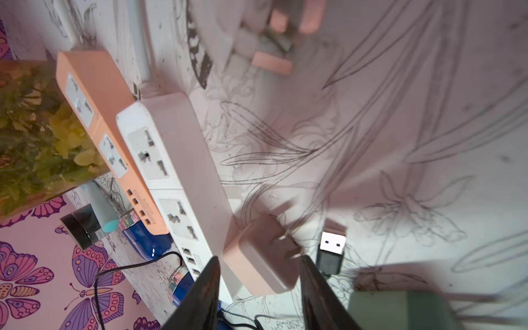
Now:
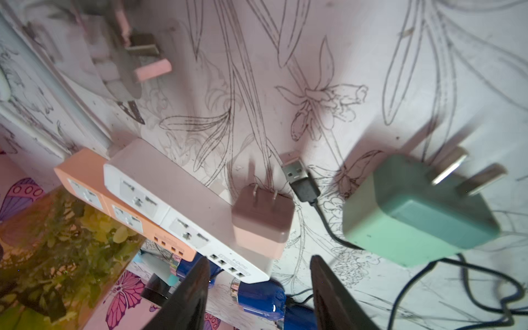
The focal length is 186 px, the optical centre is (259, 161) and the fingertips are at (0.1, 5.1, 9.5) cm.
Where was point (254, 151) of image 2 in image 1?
[304, 197]
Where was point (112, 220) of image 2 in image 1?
[88, 140]
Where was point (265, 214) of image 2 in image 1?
[276, 256]
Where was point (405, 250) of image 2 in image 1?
out of view
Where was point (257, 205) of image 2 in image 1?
[272, 244]
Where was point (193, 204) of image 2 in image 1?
[203, 196]
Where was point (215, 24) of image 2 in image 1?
[376, 79]
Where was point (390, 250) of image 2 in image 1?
out of view
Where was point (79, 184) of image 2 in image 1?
[79, 87]
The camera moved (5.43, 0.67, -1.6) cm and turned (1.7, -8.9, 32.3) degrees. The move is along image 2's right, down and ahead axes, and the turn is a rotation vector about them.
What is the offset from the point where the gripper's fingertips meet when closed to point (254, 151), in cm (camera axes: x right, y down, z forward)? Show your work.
Same point in image 1: (304, 197)
Lens distortion: small
Without the rotation = (304, 197) rotated by (-1.7, 8.9, -32.3) degrees = (350, 165)
Disparity in x = 350 - 254 = 96 px
Pixels from centre = 350 - 259 = 91 px
Depth = (focal length · move right - pixels from centre · move ahead) / disparity = (186 · 5.43 - 91 · (-1.6)) / 96 = (1009.98 - (-145.6)) / 96 = 1155.58 / 96 = 12.0 cm
Right of the camera = (x - centre x) · depth / focal length = (254 - 259) · 12.0 / 186 = -0.3 cm
Down from the camera = (y - centre y) · depth / focal length = (151 - 161) · 12.0 / 186 = -0.6 cm
From the fingertips = (right, down, depth) - fingertips = (-0.3, -0.6, 12.0) - (0.1, 5.1, 9.5) = (-0.4, -5.7, 2.5) cm
Between the fingers? no
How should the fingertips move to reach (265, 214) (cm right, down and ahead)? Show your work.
Same point in image 1: (276, 256)
Lens distortion: small
Without the rotation = (276, 256) rotated by (-1.7, 8.9, -32.3) degrees = (358, 234)
Disparity in x = 358 - 265 = 93 px
Pixels from centre = 358 - 259 = 99 px
Depth = (focal length · move right - pixels from centre · move ahead) / disparity = (186 · 5.43 - 99 · (-1.6)) / 93 = (1009.98 - (-158.4)) / 93 = 1168.38 / 93 = 12.6 cm
Right of the camera ≈ 0.4 cm
Down from the camera ≈ 3.3 cm
From the fingertips = (right, down, depth) - fingertips = (0.4, 3.3, 12.6) - (0.1, 5.1, 9.5) = (0.3, -1.8, 3.1) cm
Between the fingers? no
